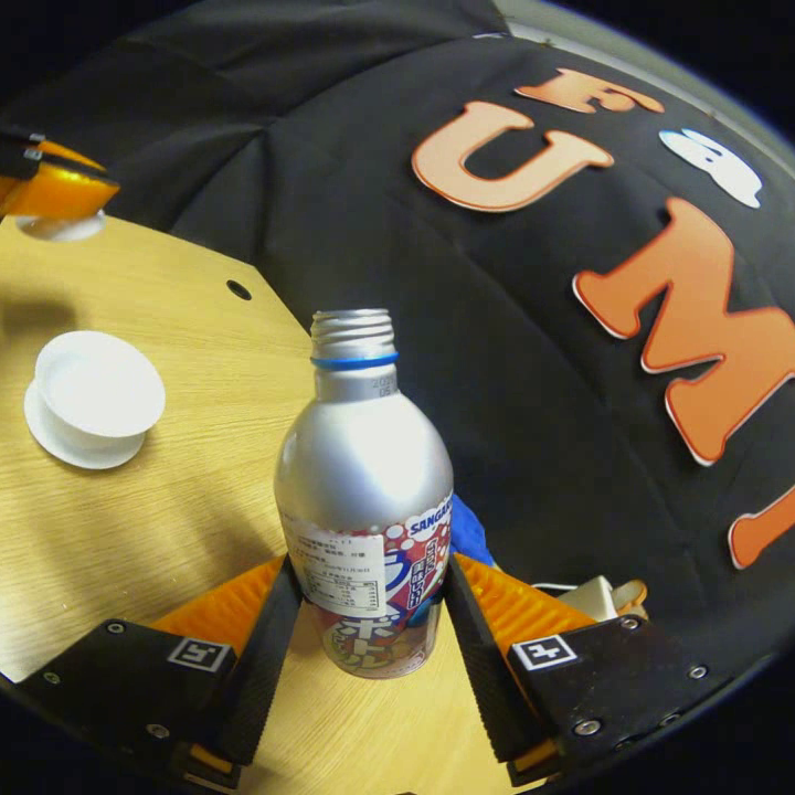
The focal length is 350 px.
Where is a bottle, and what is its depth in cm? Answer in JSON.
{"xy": [364, 486], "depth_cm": 9.4}
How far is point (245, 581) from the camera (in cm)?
11.7
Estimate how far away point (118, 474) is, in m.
0.22
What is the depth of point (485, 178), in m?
0.41
